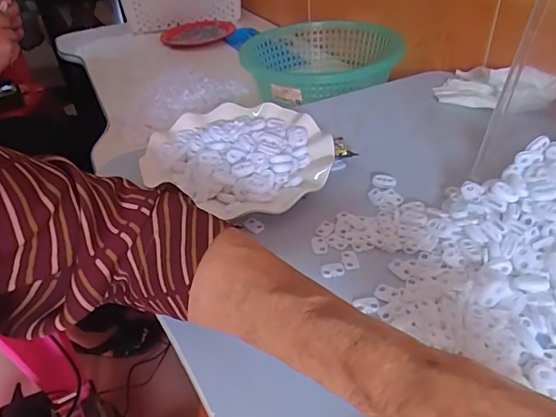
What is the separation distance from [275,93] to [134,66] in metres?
0.47

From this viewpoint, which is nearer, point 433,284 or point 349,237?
point 433,284

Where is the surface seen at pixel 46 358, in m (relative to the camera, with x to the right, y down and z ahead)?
(-0.497, 0.322, 0.953)

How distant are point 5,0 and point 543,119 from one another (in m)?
0.90

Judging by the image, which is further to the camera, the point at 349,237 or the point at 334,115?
the point at 334,115

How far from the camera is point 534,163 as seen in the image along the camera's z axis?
365 mm

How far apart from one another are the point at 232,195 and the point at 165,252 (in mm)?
135

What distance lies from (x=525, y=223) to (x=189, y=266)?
0.26 m

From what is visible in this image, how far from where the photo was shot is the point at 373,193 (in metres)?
0.41

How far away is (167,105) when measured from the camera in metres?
0.71

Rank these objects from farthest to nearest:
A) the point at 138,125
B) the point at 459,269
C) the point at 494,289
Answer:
the point at 138,125, the point at 459,269, the point at 494,289

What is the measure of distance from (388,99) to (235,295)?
1.335ft

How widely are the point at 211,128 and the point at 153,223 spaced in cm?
20.9

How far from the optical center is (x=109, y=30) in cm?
111.0

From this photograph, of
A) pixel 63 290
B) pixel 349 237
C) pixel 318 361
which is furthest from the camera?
pixel 349 237

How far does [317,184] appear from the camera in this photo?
390 millimetres

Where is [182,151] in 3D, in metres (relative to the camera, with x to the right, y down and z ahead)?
(-0.096, -0.056, 0.443)

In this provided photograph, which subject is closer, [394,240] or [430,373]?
[430,373]

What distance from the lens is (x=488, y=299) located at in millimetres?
298

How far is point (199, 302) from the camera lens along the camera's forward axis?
9.87 inches

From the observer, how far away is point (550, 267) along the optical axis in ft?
1.03

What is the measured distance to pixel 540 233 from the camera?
1.094 feet

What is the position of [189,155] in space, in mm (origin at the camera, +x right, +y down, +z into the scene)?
(-88, -52, 438)
